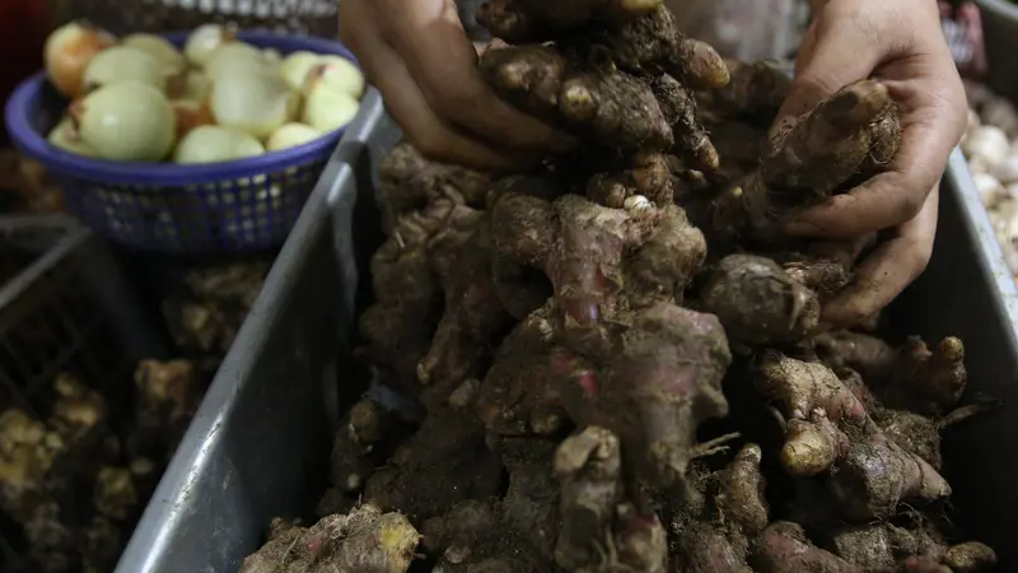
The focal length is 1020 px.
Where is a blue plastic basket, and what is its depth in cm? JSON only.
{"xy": [178, 189], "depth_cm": 75.8}
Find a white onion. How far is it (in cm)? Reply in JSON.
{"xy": [126, 122], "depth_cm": 78.7}
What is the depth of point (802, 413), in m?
0.474
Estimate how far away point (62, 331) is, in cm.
81.7
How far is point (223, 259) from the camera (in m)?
0.821
